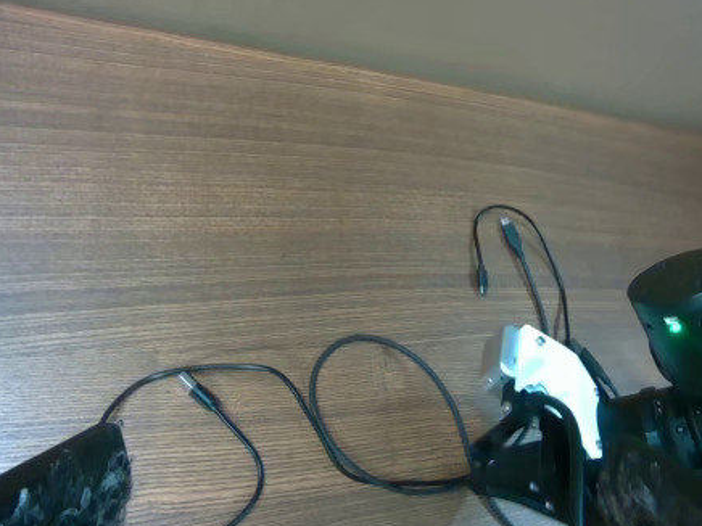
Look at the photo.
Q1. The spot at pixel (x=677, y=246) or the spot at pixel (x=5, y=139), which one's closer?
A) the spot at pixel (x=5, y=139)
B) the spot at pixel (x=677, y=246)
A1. A

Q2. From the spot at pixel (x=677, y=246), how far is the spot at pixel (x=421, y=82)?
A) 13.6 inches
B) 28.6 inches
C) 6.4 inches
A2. A

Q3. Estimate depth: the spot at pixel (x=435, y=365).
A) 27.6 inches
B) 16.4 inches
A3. B

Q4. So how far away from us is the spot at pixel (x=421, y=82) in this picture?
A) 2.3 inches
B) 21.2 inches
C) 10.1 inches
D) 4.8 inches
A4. B

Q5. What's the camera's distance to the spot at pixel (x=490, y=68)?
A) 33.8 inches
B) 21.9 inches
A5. B

